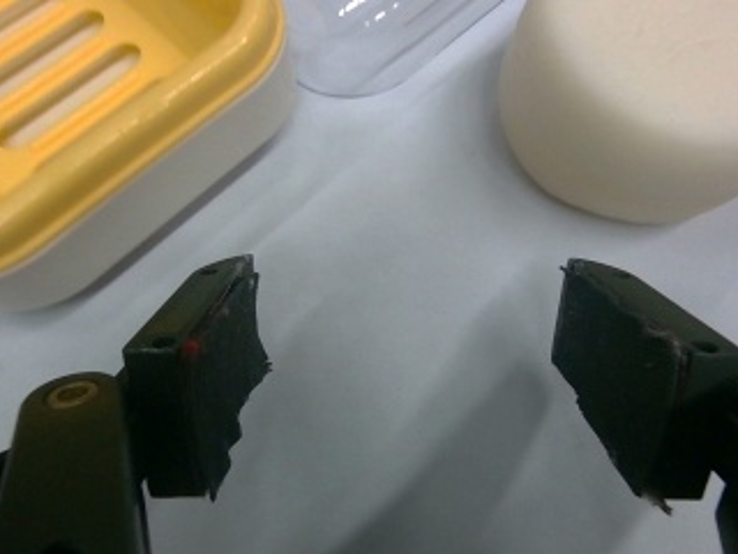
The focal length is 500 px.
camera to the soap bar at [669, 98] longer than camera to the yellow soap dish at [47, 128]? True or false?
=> False
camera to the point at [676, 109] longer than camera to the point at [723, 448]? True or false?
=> True
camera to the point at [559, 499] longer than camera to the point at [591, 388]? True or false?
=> True
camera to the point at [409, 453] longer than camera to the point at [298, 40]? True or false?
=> False
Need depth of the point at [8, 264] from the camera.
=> 0.089 m
